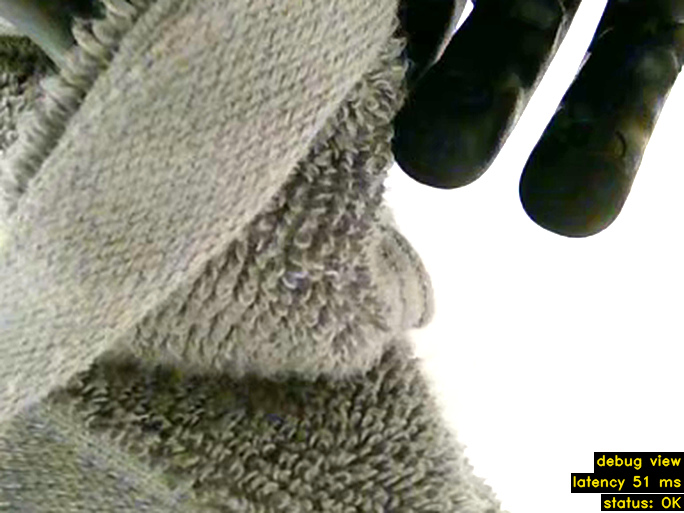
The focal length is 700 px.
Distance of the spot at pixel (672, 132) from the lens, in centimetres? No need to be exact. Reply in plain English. I'd say 30 cm.
